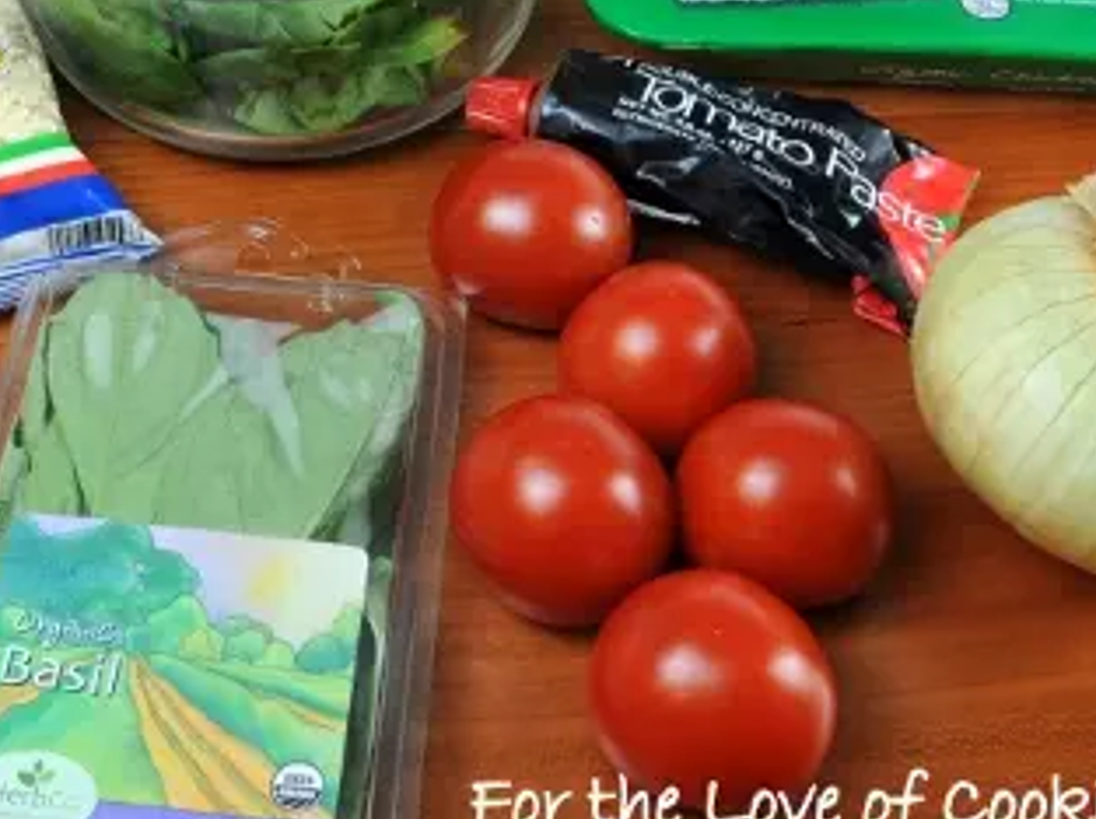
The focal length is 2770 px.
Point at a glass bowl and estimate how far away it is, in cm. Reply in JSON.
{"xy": [299, 26], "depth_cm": 72.5}
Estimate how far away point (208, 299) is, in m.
0.727
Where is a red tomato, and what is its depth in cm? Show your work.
Position in the image: (712, 691)
Opposite edges: (600, 631), (824, 750)
Span in pixels = √((824 - 600)² + (750 - 631)²) = 254 px
True span ≈ 5.7 cm
Distance = focal length × true span / span in pixels = 2770 × 5.7 / 254 = 62.2 cm
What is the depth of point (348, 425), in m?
0.683
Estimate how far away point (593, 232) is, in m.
0.710
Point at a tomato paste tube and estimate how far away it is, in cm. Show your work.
Position in the image: (751, 169)
Opposite edges: (481, 78), (950, 239)
Span in pixels = √((950 - 481)² + (239 - 78)²) = 496 px
True span ≈ 13.1 cm
Distance = focal length × true span / span in pixels = 2770 × 13.1 / 496 = 73.2 cm
